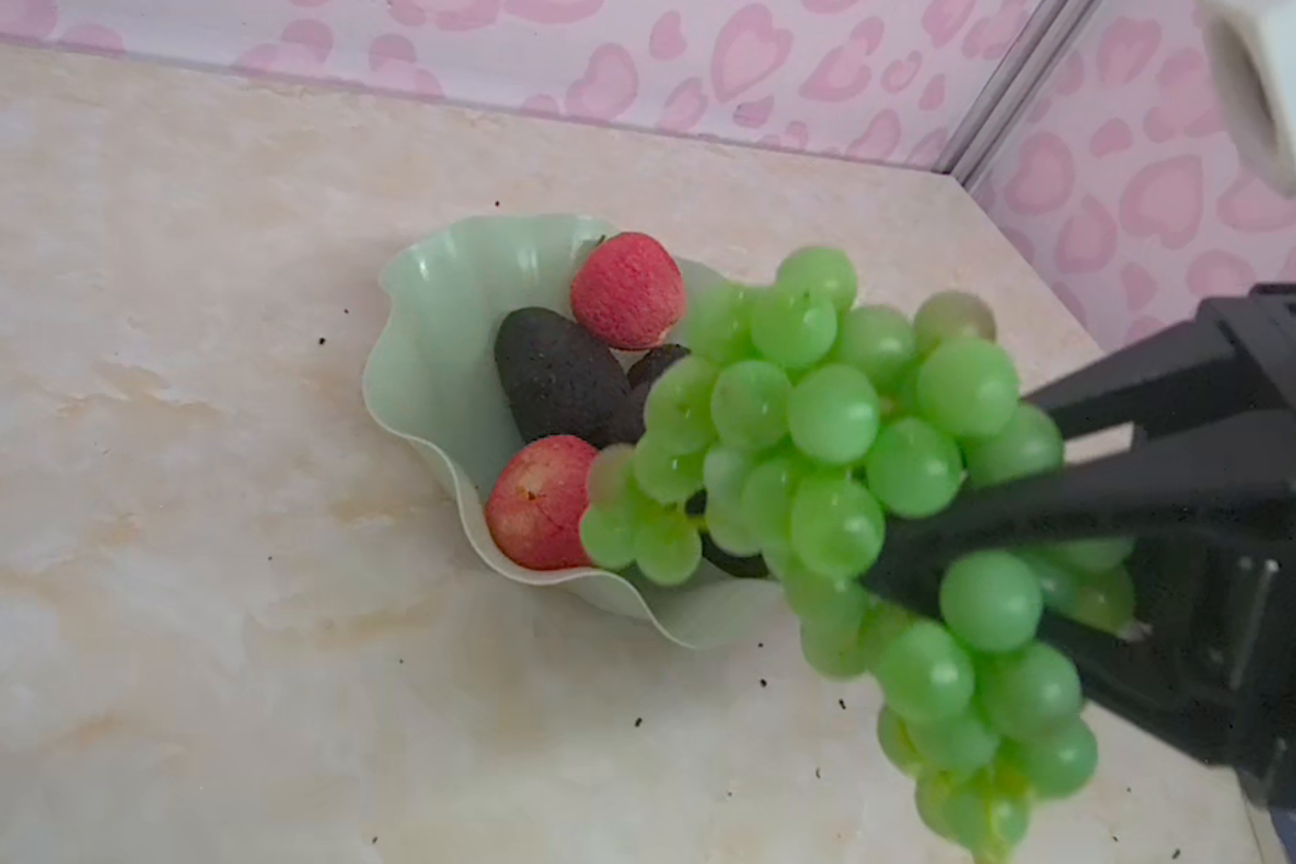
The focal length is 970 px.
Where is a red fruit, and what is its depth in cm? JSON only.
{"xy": [630, 282], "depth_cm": 45.3}
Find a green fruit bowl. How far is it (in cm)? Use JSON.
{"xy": [496, 265], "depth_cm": 45.8}
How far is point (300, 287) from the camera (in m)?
0.470
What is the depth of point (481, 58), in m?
0.662
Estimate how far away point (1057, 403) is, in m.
0.205
